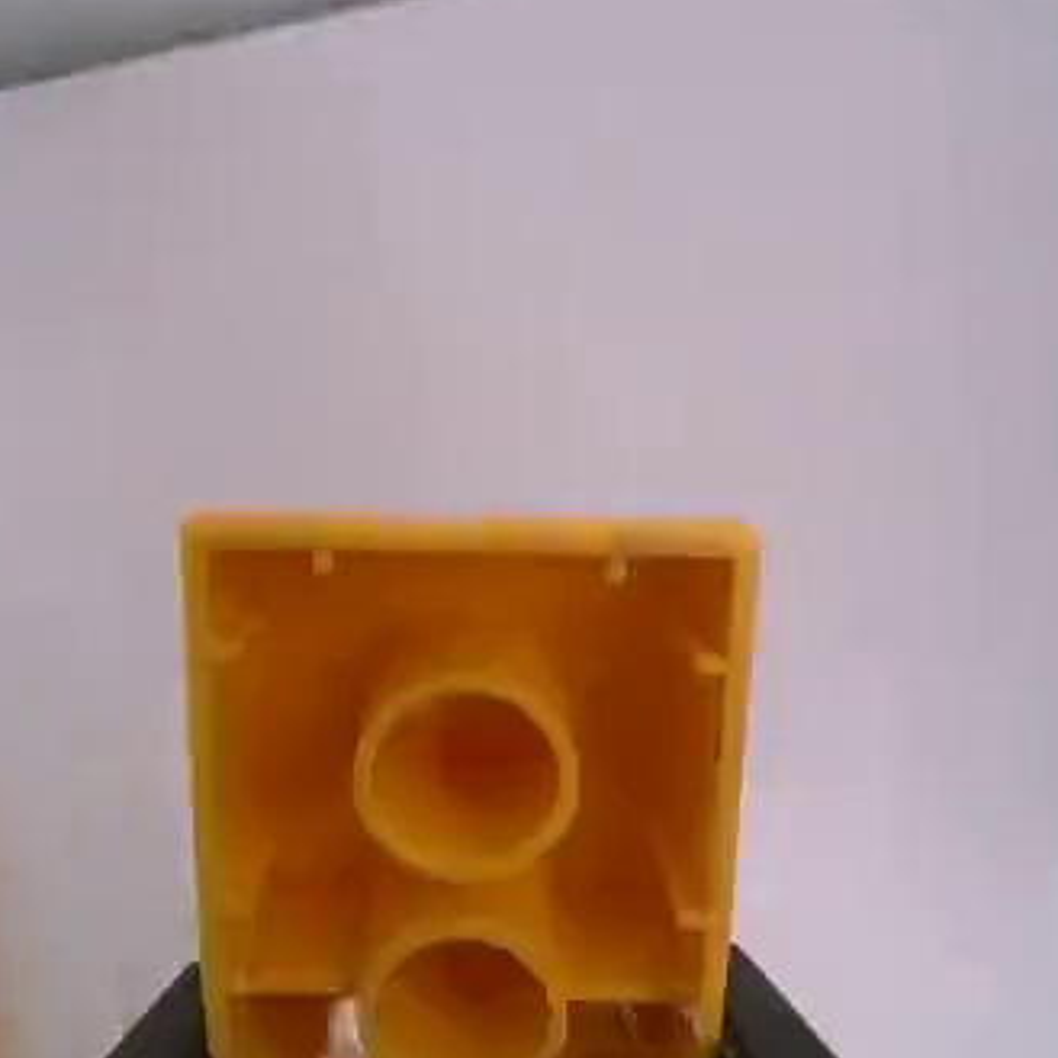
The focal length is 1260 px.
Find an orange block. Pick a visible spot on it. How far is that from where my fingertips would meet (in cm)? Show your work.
Where the fingertips would meet: pixel (465, 1017), depth ≈ 9.5 cm
Orange block: pixel (471, 905), depth ≈ 7.6 cm
Ahead = object depth - fingertip depth = 7.6 - 9.5 = -1.9 cm
Right of the fingertips ≈ 0.0 cm
Down from the fingertips ≈ -1.4 cm
Distance = √(ahead² + right² + down²) = √((-1.9)² + 0.0² + (-1.4)²) = 2.4 cm
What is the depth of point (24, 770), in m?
0.322
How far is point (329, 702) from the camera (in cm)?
7.7
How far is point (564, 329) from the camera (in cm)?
37.3
